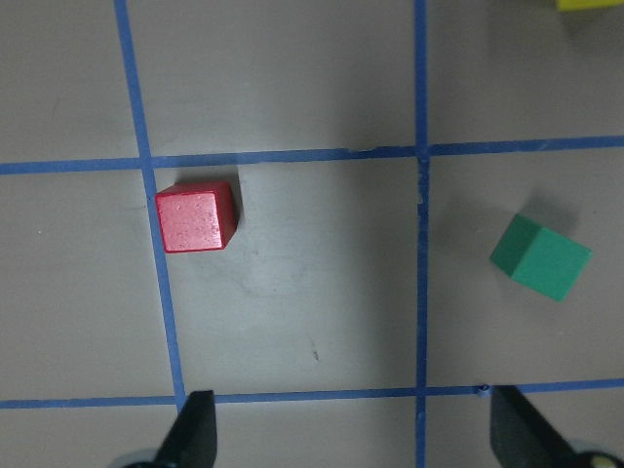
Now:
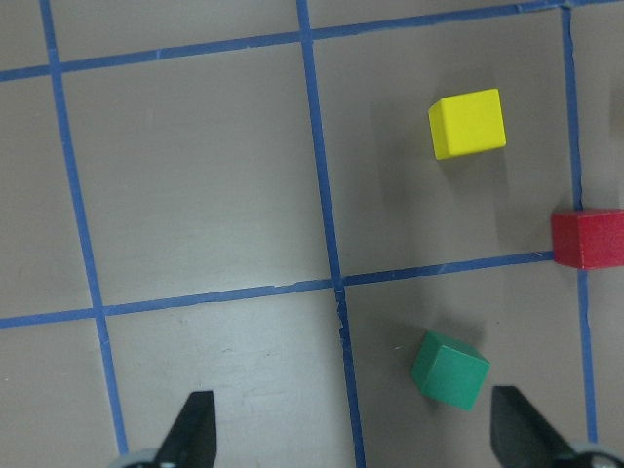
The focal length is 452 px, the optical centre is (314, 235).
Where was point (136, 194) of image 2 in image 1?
out of view
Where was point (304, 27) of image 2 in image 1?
out of view
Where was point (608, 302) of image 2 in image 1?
out of view
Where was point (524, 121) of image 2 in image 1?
out of view
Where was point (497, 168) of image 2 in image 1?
out of view
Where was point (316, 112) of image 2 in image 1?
out of view
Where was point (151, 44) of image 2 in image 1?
out of view
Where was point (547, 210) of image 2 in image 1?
out of view
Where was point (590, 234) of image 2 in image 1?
out of view
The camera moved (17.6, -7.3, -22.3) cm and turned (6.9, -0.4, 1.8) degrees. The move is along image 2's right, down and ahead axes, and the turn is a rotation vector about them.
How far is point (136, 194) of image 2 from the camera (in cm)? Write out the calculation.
Same point in image 1: out of view, so can't triangulate
Depth by eye: about 44.1 cm
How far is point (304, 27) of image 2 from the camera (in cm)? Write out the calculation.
Same point in image 1: out of view, so can't triangulate
Depth by eye: about 42.8 cm
